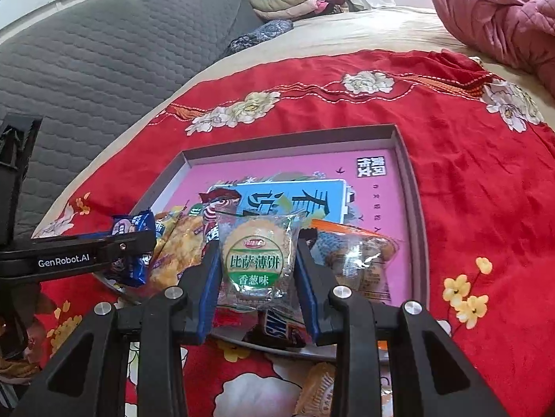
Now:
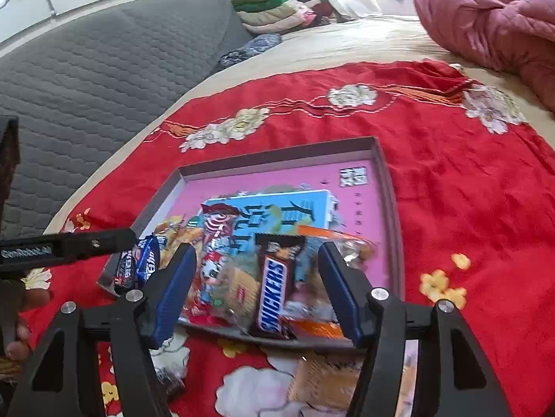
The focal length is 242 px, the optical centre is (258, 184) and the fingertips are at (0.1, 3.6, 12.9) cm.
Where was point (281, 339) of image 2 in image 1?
[288, 346]
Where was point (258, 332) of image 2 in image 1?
[262, 336]
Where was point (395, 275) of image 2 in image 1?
[418, 279]
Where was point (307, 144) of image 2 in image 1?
[321, 130]
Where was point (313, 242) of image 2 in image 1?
[328, 237]
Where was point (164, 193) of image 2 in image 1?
[167, 178]
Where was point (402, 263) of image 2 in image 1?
[427, 265]
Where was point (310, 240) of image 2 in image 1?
[323, 236]
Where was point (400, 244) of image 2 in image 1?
[425, 244]
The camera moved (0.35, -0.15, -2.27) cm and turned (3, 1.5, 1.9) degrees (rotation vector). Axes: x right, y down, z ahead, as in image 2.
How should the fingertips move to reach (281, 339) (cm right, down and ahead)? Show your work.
Match in image 1: (288, 346)
Lens distortion: too large to triangulate
Depth ≈ 14.6 cm
Right of the camera ≈ 1.6 cm
Down from the camera ≈ 11.0 cm
From the fingertips = (right, down, depth) - fingertips = (1.6, 11.0, 14.6) - (0.1, 3.6, 12.9) = (1.5, 7.4, 1.7) cm
Would the fingertips close on that exact spot? no
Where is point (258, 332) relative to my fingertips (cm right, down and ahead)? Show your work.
Match in image 1: (262, 336)
Lens distortion: large, but it mostly cancels out here
Without the rotation = (262, 336) rotated by (-3, -1.5, -1.9) degrees = (261, 354)
Parallax in y = 354 - 332 = 22 px
Pixels from centre = 354 - 184 = 170 px
Depth = (focal length × move down - pixels from centre × move ahead) / parallax = (242 × (-0.15) - 170 × (-2.27)) / 22 = (-36.3 - (-385.9)) / 22 = 349.6 / 22 = 15.9 cm
Right of the camera ≈ -0.1 cm
Down from the camera ≈ 11.2 cm
From the fingertips = (right, down, depth) - fingertips = (-0.1, 11.2, 15.9) - (0.1, 3.6, 12.9) = (-0.2, 7.6, 3.0) cm
Would the fingertips close on that exact spot? no
